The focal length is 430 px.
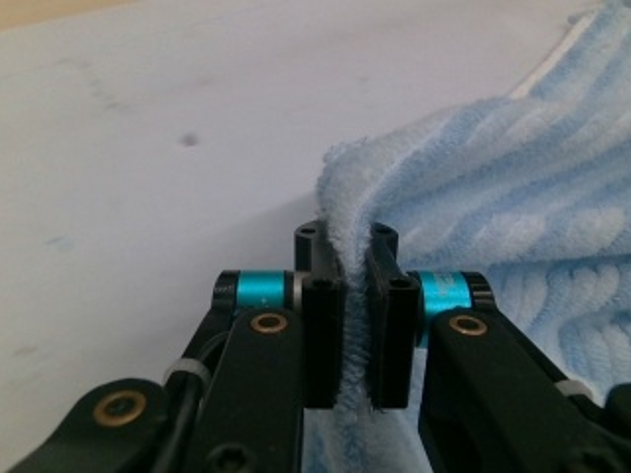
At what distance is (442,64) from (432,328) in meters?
0.172

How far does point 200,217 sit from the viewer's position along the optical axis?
147mm

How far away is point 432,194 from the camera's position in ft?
0.443

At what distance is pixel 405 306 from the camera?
0.079m

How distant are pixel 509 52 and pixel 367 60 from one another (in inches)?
3.03

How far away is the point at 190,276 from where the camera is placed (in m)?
0.136

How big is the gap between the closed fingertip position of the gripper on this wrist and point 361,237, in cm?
1.8

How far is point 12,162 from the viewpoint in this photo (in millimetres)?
148

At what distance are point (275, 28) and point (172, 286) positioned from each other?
139 mm

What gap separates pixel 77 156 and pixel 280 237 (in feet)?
0.265

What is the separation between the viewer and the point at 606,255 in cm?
14.1

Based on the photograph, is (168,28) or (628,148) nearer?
(628,148)

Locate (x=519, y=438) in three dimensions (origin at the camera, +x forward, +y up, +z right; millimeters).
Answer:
(51, -24, 24)

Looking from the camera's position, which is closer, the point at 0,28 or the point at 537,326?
the point at 537,326

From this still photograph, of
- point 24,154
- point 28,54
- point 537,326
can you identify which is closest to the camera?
point 537,326

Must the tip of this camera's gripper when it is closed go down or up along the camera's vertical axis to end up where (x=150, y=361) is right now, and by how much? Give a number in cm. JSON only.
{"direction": "down", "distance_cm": 2.8}

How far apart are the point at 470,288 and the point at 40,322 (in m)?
0.118

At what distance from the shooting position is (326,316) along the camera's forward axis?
3.14 inches

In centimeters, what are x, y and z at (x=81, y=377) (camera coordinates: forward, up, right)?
(11.6, -3.9, -6.5)

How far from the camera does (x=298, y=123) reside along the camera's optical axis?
0.176 m

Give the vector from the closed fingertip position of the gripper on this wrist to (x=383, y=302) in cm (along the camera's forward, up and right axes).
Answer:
(-3.4, -0.5, 0.7)

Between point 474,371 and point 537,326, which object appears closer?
point 474,371

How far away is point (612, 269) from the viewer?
140mm

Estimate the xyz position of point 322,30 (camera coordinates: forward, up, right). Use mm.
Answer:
(209, 101, 3)

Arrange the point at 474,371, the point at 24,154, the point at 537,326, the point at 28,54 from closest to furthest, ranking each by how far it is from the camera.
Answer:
1. the point at 474,371
2. the point at 537,326
3. the point at 24,154
4. the point at 28,54

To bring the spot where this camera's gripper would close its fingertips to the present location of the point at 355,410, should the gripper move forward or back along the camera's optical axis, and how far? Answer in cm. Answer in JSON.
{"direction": "back", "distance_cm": 2.6}

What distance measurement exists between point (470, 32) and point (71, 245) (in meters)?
0.213
